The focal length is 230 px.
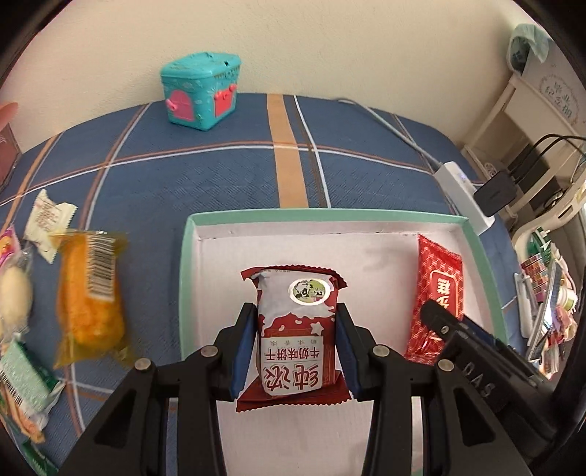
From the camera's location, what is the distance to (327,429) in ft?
0.40

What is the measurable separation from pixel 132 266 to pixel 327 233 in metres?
0.17

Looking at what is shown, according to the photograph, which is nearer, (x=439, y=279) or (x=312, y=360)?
(x=312, y=360)

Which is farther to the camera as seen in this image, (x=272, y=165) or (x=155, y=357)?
(x=272, y=165)

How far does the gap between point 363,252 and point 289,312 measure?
0.11 m

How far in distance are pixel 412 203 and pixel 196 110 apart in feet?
0.90

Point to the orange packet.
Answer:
(90, 289)

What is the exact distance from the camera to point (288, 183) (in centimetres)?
20.6

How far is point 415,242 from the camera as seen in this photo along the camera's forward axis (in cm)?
20.9

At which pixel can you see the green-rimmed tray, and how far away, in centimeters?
(185, 278), 12.5 centimeters

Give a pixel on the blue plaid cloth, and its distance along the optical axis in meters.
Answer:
(220, 176), 0.197 meters

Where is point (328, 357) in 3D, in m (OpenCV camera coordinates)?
(0.019, 0.055, 0.106)

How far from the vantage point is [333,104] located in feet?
1.03

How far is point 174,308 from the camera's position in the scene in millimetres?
142

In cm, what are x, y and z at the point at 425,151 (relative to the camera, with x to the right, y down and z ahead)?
(23.2, -17.5, 31.3)

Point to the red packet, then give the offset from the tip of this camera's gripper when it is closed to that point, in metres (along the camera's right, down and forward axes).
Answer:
[438,297], offset (0.123, 0.004, 0.027)

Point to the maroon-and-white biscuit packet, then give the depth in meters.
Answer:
(293, 330), 0.105 meters

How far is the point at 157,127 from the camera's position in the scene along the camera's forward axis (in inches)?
8.72

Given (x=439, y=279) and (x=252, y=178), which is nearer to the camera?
(x=439, y=279)

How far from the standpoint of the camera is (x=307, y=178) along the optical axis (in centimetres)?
21.4

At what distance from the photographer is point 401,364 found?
0.07m

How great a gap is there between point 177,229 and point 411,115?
1.555 ft
